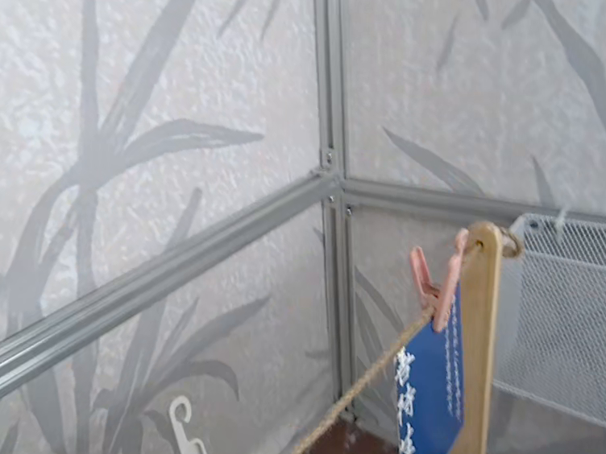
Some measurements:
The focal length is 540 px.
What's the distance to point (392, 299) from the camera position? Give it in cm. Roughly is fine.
92 centimeters

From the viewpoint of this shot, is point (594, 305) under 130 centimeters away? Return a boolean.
true

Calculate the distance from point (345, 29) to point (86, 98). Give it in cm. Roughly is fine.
43 centimeters

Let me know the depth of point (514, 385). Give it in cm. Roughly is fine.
82 centimeters

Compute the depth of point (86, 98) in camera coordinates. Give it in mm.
497 millimeters

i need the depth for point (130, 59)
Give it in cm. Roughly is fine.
53 centimeters

